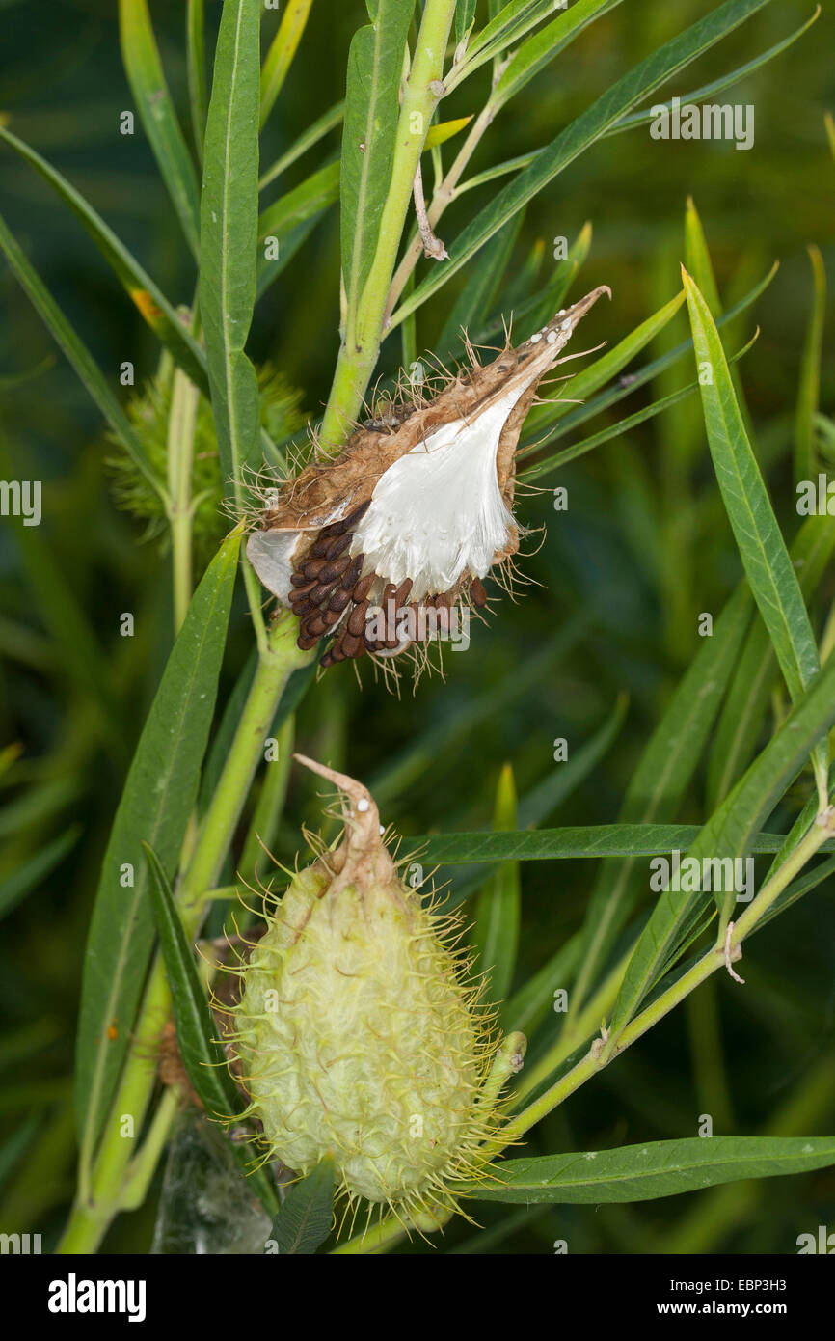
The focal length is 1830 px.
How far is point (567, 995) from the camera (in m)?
0.295
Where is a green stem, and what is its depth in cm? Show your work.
Location: (192, 917)
Endpoints: (85, 1250), (288, 612)
Apparent size = sqrt((288 - 85)^2 + (1250 - 612)^2) = 670 px
Real size ≈ 9.4 cm
Distance from the camera = focal length * real size / apparent size = 1830 * 9.4 / 670 = 25.7 cm
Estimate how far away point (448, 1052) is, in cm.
21.9
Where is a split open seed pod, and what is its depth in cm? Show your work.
Location: (408, 508)
Endpoints: (301, 645), (604, 286)
Apparent size = sqrt((604 - 301)^2 + (645 - 286)^2) = 470 px
Real size ≈ 5.8 cm
Distance from the camera = focal length * real size / apparent size = 1830 * 5.8 / 470 = 22.6 cm
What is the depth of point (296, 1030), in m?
0.215
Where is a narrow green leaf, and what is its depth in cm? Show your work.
Location: (157, 826)
Endpoints: (82, 1148), (232, 536)
Apparent size = sqrt((232 - 82)^2 + (1148 - 536)^2) = 630 px
Real size ≈ 8.5 cm
Distance from the camera = focal length * real size / apparent size = 1830 * 8.5 / 630 = 24.7 cm
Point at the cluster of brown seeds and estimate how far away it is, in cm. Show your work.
Location: (351, 598)
Endpoints: (289, 580), (483, 608)
Apparent size = sqrt((483 - 289)^2 + (608 - 580)^2) = 196 px
Real size ≈ 2.4 cm
Distance from the camera = focal length * real size / apparent size = 1830 * 2.4 / 196 = 22.4 cm
